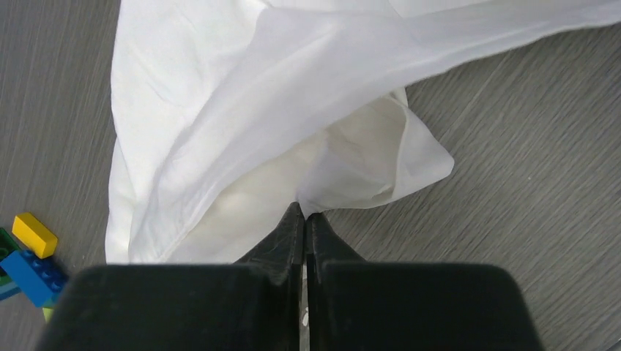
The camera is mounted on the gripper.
**What's the camera's distance to the surface at (6, 175)?**
~35.4 cm

**What's the camera's distance to the surface at (130, 259)?**
~25.4 cm

**What's the camera's distance to the surface at (82, 49)?**
~27.7 cm

**What's the camera's distance to the surface at (94, 219)?**
~31.6 cm

**What's the camera's distance to the surface at (464, 36)?**
~17.5 cm

**What's the camera's distance to the surface at (548, 222)?**
~18.8 cm

**distance from the surface at (94, 219) to the surface at (6, 175)?**
~13.8 cm

